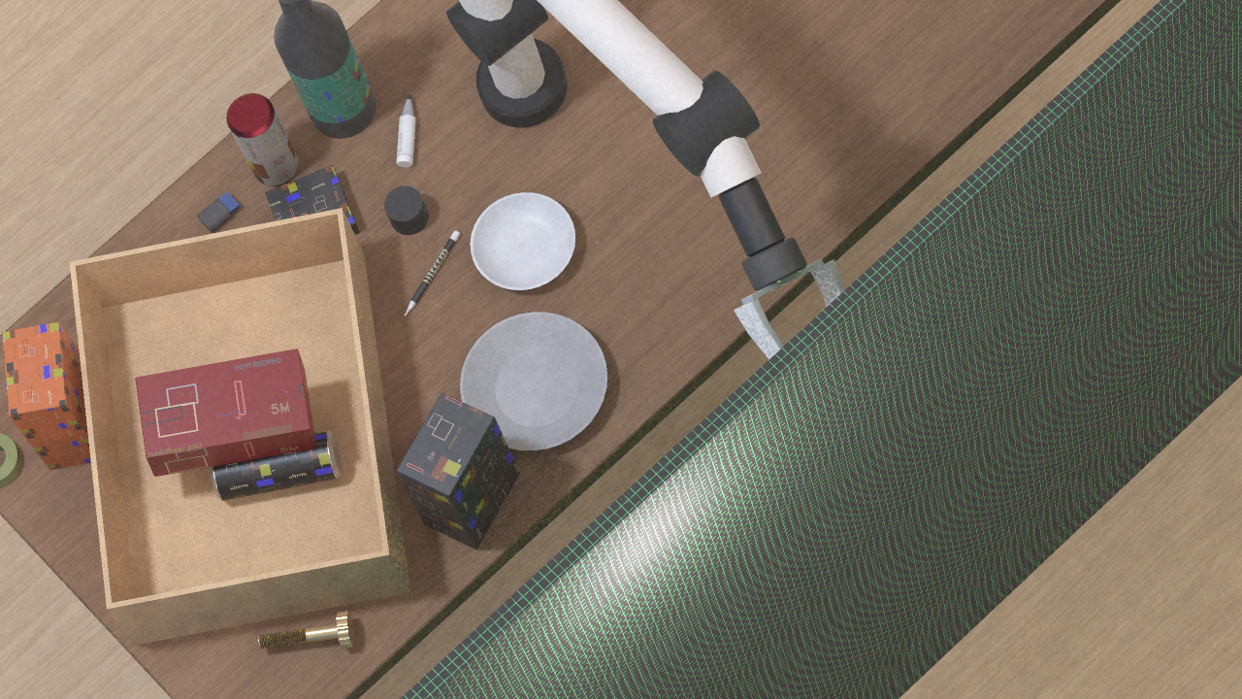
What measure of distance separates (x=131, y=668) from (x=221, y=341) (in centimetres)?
84.1

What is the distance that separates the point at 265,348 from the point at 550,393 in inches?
12.69

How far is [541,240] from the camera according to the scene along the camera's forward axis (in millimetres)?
4524

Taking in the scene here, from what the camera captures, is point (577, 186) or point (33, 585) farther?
point (33, 585)

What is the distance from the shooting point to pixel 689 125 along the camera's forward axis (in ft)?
13.73

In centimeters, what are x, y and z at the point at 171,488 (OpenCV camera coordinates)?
(-48.4, 15.0, 447.4)

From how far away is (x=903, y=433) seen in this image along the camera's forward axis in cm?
442.1

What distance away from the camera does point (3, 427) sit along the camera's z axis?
4.53 metres

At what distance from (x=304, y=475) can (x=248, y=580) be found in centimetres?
16.6

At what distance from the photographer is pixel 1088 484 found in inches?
198.32

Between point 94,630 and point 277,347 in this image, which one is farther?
point 94,630

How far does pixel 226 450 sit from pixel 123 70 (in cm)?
131.1

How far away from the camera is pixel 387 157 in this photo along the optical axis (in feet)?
15.07

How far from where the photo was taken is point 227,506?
14.624ft

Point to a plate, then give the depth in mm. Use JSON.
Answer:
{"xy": [536, 379], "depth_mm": 4462}

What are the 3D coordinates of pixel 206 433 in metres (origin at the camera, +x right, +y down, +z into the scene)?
(-0.435, 0.088, 4.362)

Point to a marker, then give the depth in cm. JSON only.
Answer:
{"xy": [406, 135], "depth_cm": 457.9}

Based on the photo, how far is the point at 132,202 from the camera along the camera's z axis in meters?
5.49
